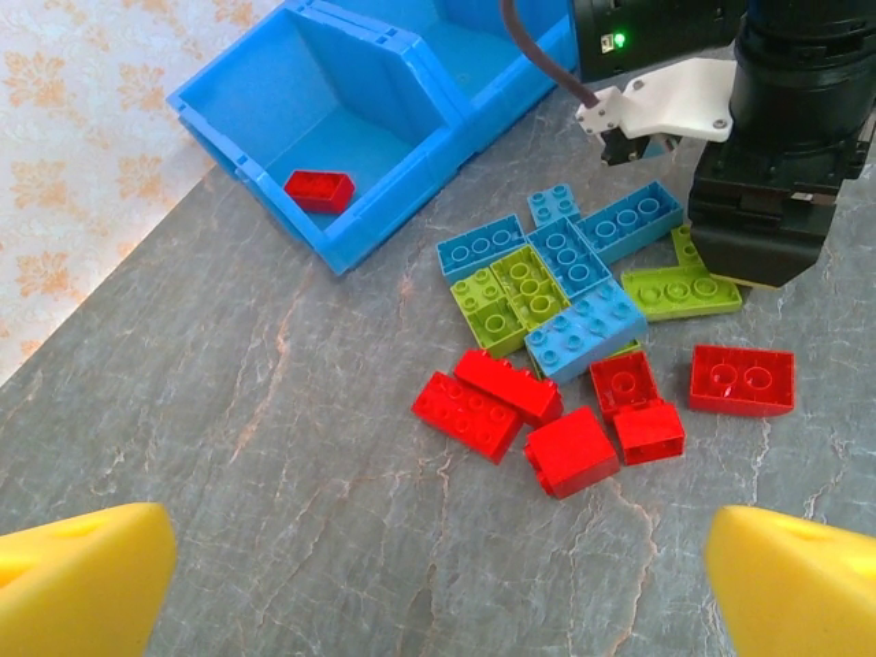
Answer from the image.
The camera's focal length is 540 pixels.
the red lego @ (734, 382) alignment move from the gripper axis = 15.8 centimeters to the right, 7.8 centimeters down
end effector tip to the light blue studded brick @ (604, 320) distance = 24.2 centimeters
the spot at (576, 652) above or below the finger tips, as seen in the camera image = below
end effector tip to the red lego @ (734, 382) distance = 25.0 centimeters
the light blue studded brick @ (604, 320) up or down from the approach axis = down
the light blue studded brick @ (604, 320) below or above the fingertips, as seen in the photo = above
